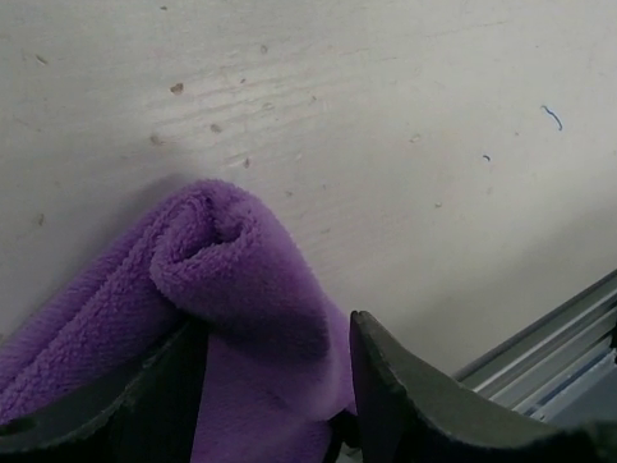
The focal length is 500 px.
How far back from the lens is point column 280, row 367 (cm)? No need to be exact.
16
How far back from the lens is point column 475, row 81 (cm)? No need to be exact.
20
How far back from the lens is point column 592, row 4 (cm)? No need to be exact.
21
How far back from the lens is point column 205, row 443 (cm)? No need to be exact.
17
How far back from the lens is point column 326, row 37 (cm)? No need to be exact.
15
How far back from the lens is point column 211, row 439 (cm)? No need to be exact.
17
